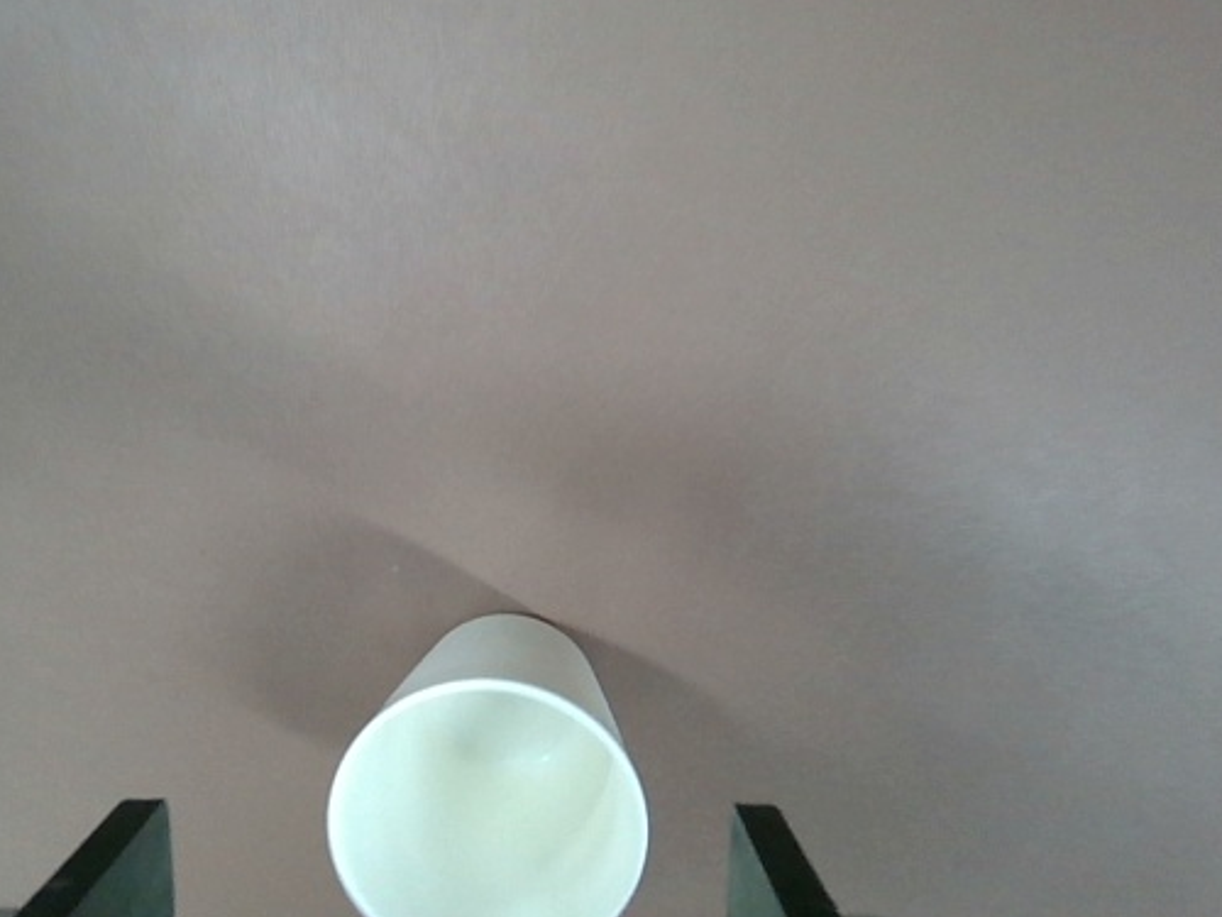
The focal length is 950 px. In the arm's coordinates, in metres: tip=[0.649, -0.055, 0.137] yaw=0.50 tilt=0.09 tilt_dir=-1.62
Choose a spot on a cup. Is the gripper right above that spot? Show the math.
Cup: pixel (536, 883)
Spot straight below the gripper: (493, 639)
Error right in the image: about 0.012 m
Error up in the image: about -0.052 m
Image right, in the arm's axes = (cos(yaw), sin(yaw)) = (cos(0.50), sin(0.50)) = (0.878, 0.479)
Image up, in the arm's axes = (-sin(yaw), cos(yaw)) = (-0.479, 0.878)
Move = error right * image right + error up * image up = 0.012 * (0.878, 0.479) + (-0.052) * (-0.479, 0.878) = (0.035, -0.040) m
Goal = tip + move = (0.649, -0.055) + (0.035, -0.040) = (0.684, -0.095) m
Distance to move = sqrt(0.035^2 + (-0.040)^2) = 0.053 m
Lined up (within 0.02 m)? 0.053 >= 0.02, so no
